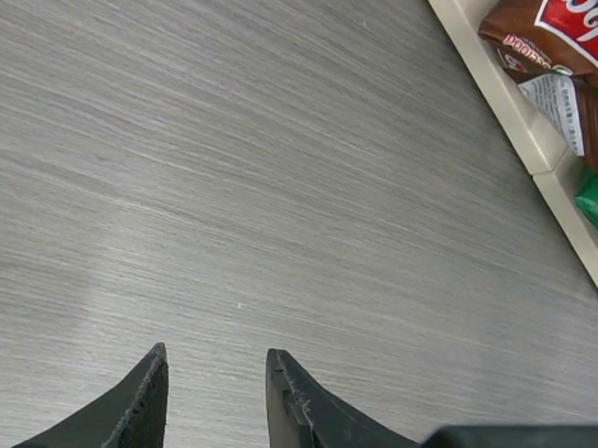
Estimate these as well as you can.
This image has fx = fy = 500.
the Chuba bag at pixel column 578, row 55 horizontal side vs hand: right
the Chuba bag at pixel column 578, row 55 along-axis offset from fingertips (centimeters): 31
